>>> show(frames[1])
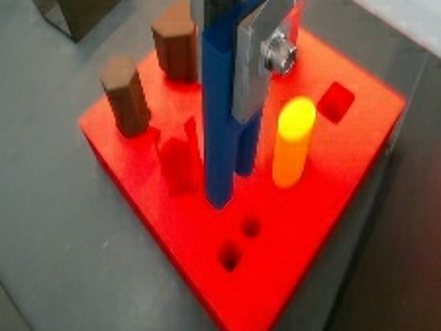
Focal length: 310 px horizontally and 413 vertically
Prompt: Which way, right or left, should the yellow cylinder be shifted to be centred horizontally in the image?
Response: left

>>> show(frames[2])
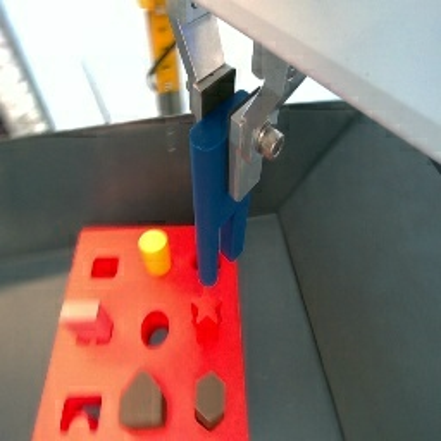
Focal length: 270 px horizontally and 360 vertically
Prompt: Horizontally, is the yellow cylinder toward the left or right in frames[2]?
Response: left

